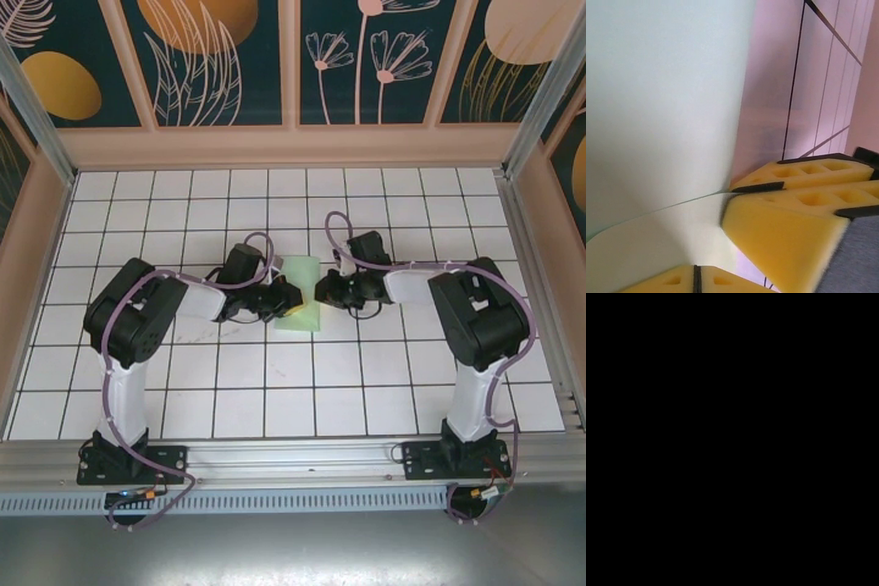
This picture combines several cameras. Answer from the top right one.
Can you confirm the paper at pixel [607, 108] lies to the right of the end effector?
no
